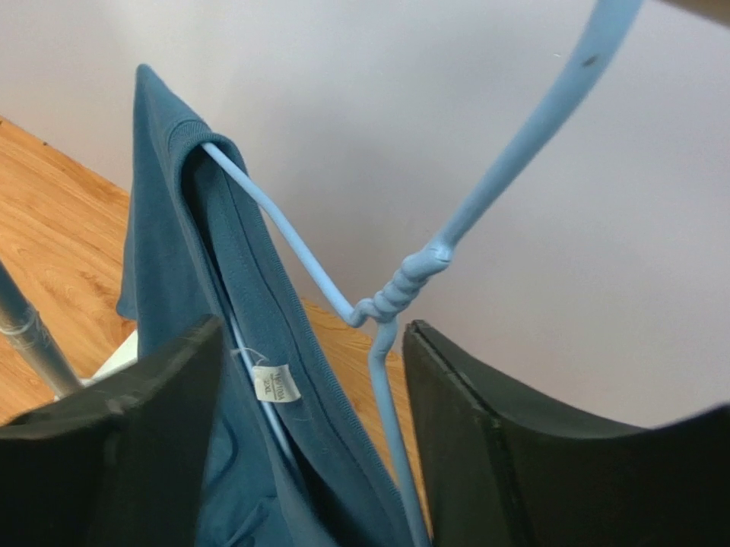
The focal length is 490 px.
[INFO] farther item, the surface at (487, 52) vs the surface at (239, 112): surface at (239, 112)
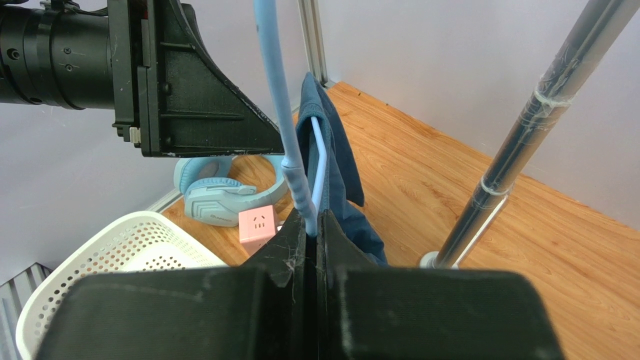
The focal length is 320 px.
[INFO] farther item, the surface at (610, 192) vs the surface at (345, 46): surface at (345, 46)
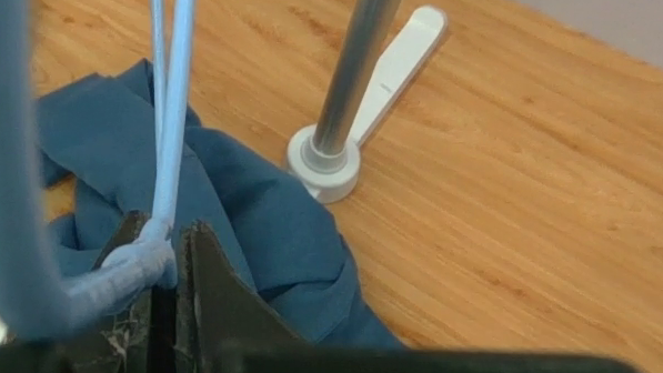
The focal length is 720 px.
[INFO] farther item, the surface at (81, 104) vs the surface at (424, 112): surface at (424, 112)
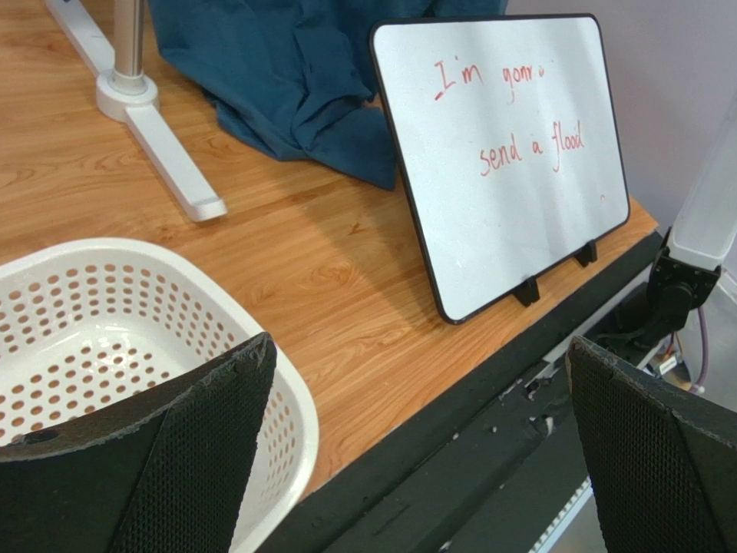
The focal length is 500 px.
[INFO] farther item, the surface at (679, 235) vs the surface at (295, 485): surface at (679, 235)
